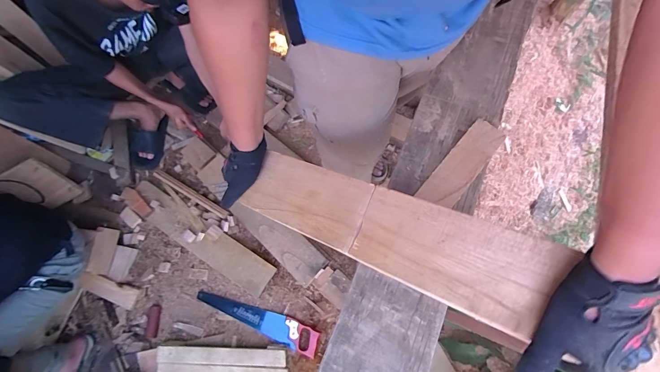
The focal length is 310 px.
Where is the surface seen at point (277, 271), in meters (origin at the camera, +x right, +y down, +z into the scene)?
(-0.192, 0.312, 1.155)

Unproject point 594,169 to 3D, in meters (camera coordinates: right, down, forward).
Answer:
(1.476, -0.091, 1.754)

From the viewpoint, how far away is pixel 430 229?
438 mm

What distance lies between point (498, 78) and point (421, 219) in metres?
0.373

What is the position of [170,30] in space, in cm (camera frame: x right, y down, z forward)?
(-54.9, -53.4, 108.4)

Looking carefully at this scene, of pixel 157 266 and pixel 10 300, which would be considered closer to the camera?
pixel 10 300

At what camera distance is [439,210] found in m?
0.442

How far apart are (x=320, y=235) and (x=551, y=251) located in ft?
1.019

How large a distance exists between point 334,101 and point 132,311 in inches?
44.93

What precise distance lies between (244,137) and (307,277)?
2.126 feet

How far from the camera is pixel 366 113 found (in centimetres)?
57.2

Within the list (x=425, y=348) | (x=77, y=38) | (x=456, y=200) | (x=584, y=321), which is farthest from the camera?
(x=77, y=38)

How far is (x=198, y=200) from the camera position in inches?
48.05

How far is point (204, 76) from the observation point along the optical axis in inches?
40.57

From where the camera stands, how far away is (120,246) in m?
1.203

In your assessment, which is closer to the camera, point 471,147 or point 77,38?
point 471,147

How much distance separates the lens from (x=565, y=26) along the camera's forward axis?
5.204ft

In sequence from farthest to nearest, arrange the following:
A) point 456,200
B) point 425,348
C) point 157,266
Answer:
point 157,266, point 456,200, point 425,348

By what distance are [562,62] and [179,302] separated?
2.218 metres

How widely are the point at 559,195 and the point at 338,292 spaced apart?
1.358 metres

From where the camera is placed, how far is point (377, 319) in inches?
19.87

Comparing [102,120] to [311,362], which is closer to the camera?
[311,362]

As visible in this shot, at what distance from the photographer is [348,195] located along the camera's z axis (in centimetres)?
51.4
